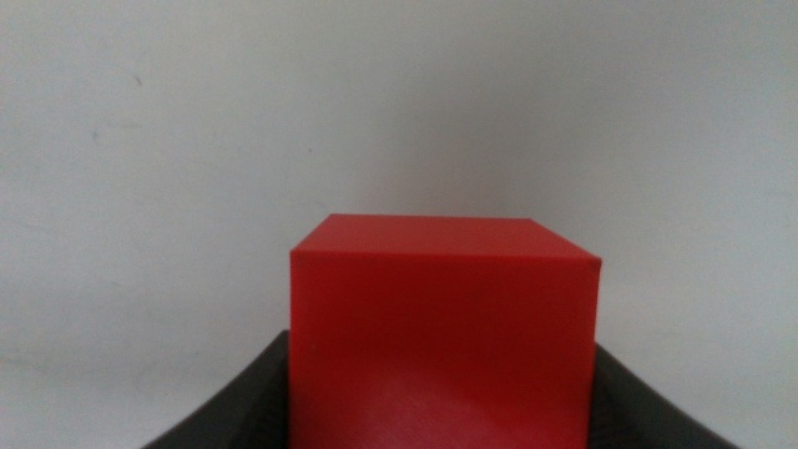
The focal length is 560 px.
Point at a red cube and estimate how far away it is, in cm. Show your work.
Position in the image: (439, 336)
Edge pixels: (291, 331), (594, 331)
Size in pixels = 594 − 291 = 303 px
Real size ≈ 5.3 cm
Distance from the camera = focal length × real size / size in pixels = 560 × 5.3 / 303 = 9.8 cm
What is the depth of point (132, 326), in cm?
17.8
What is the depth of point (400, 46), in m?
0.16
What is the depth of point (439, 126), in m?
0.17
